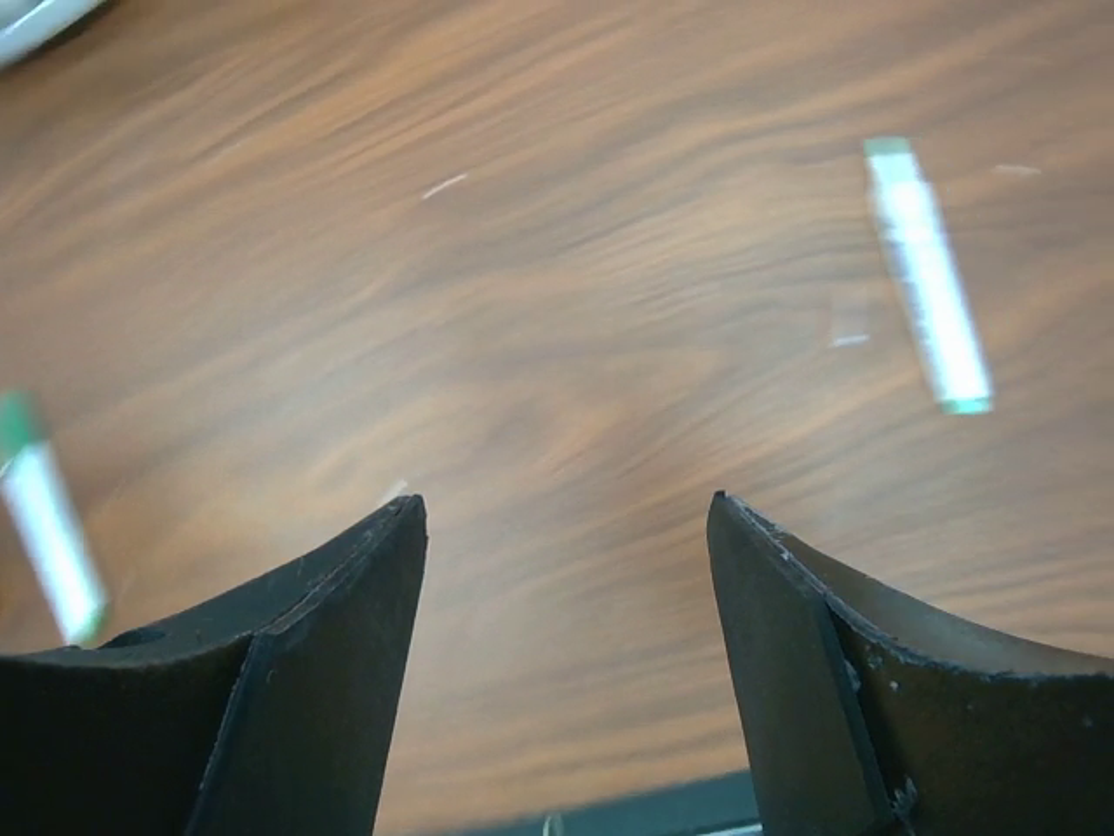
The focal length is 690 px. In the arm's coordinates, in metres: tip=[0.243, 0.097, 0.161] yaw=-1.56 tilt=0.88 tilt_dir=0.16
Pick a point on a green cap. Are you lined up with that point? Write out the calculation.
Green cap: pixel (21, 431)
Where the gripper would land, going straight down: (630, 465)
Offset right in the picture ≈ -0.303 m
Offset up in the picture ≈ 0.013 m
Picture right, in the arm's axes = (cos(yaw), sin(yaw)) = (cos(-1.56), sin(-1.56)) = (0.011, -1.000)
Picture up, in the arm's axes = (-sin(yaw), cos(yaw)) = (1.000, 0.011)
Move = offset right × picture right + offset up × picture up = -0.303 × (0.011, -1.000) + 0.013 × (1.000, 0.011) = (0.010, 0.303) m
Goal = tip + move = (0.243, 0.097) + (0.010, 0.303) = (0.253, 0.400) m
Length of the move = √(0.010² + 0.303²) = 0.303 m
Lined up (within 0.02 m)? 0.303 ≥ 0.02, so no
